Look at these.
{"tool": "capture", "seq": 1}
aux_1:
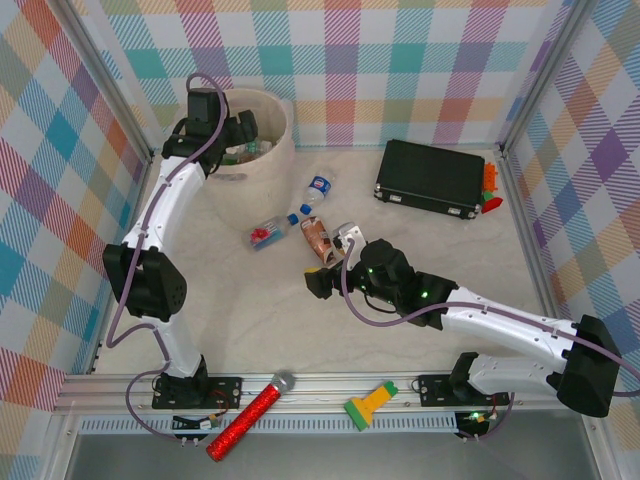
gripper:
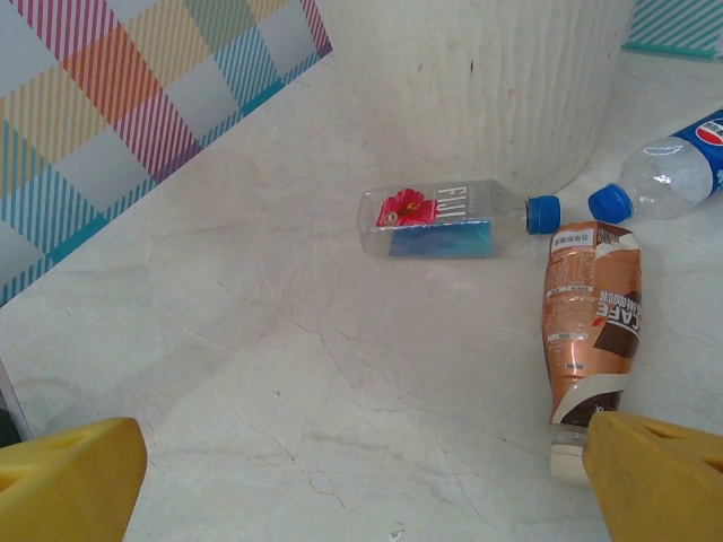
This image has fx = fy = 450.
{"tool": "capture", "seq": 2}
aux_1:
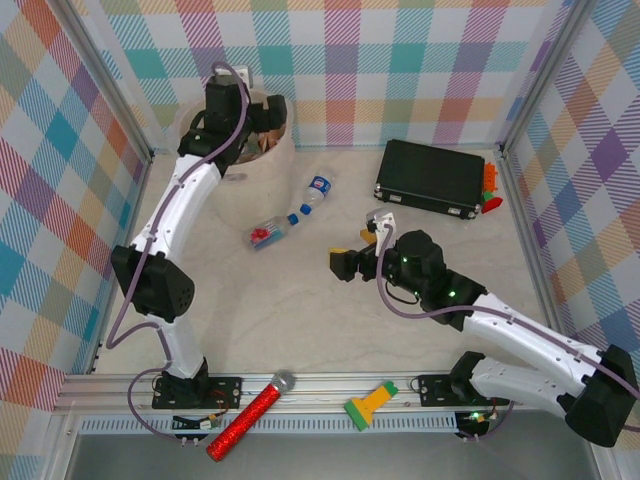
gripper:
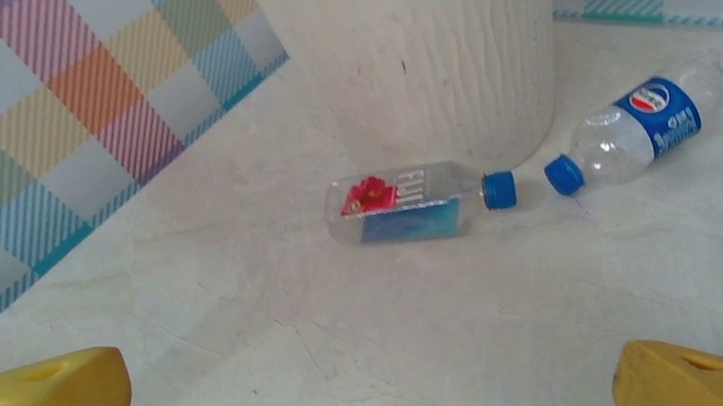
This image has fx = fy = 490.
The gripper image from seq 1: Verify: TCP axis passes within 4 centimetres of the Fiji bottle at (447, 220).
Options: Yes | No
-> No
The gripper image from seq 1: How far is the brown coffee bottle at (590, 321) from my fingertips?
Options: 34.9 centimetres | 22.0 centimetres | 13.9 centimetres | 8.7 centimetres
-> 22.0 centimetres
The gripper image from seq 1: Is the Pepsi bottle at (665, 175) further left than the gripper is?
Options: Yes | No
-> No
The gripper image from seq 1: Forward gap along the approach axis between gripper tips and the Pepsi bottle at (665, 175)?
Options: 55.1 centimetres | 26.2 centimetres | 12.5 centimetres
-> 26.2 centimetres
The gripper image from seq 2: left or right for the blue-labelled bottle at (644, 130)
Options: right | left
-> right
